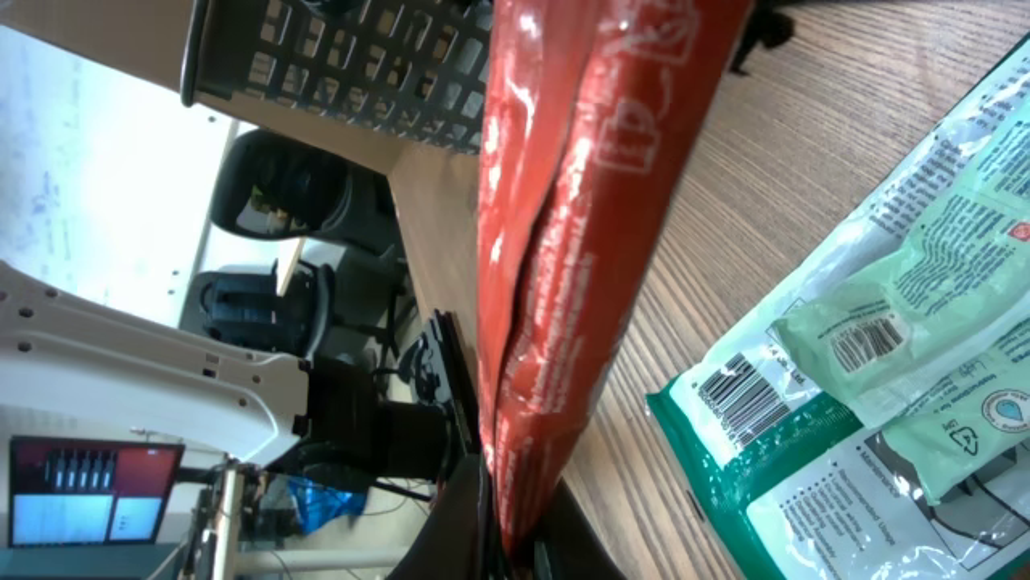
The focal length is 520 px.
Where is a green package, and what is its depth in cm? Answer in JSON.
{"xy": [931, 303], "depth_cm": 17.5}
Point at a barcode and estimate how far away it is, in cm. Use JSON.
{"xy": [737, 393], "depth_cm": 24.7}
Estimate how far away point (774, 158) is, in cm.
27.3
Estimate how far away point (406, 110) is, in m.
0.428
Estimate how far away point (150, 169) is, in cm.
226.8
